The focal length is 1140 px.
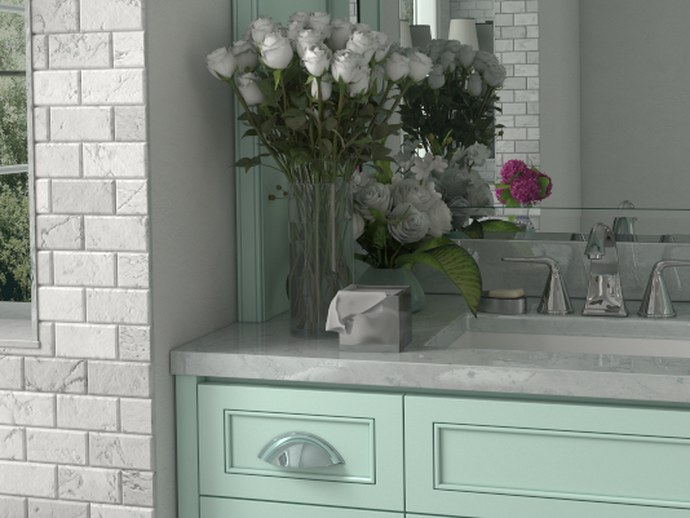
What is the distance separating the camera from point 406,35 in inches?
107

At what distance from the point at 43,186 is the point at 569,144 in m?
1.18

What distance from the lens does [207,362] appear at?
7.18 ft

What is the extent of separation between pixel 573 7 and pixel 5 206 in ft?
4.32

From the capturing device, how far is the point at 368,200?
242 cm

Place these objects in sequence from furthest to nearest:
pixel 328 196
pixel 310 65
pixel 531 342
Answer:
pixel 531 342, pixel 328 196, pixel 310 65

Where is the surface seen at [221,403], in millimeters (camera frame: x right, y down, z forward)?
(-227, 266, 2197)

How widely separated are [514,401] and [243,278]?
71 cm

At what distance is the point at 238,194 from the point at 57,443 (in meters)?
0.60

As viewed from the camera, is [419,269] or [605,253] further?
[419,269]

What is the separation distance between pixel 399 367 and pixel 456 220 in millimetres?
740

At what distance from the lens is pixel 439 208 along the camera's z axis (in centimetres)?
251

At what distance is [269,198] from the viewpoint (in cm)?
247

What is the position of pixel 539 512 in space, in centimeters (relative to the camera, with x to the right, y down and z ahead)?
(34, 44, 202)

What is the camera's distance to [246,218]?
96.2 inches

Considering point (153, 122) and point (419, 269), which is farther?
point (419, 269)

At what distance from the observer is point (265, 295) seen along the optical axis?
8.10ft

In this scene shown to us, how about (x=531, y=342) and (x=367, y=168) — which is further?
(x=367, y=168)

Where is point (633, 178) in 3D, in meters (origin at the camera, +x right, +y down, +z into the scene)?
(0.66, -0.18, 2.58)

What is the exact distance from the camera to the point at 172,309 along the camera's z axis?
2.22 meters

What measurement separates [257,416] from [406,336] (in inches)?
12.3

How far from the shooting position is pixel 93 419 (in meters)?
2.20

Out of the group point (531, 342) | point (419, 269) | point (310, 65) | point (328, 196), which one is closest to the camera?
point (310, 65)
